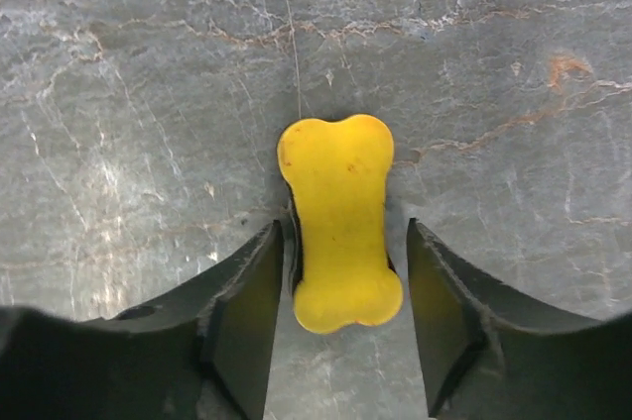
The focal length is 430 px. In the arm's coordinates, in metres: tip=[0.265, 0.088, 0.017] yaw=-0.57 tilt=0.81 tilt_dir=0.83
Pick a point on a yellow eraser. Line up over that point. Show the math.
Yellow eraser: at (332, 153)
Where the gripper would land: (345, 231)
Gap right in the picture ≈ -0.006 m
Gap up in the picture ≈ 0.028 m
Picture right, in the arm's axes = (cos(yaw), sin(yaw)) = (cos(-0.57), sin(-0.57)) = (0.842, -0.540)
Picture up, in the arm's axes = (-sin(yaw), cos(yaw)) = (0.540, 0.842)
Move = gap right × picture right + gap up × picture up = -0.006 × (0.842, -0.540) + 0.028 × (0.540, 0.842) = (0.010, 0.027) m
Goal = tip + move = (0.265, 0.088) + (0.010, 0.027) = (0.275, 0.115) m
Distance to move = √(0.010² + 0.027²) = 0.029 m
Lined up to begin with (within 0.02 m)? 0.029 ≥ 0.02, so no
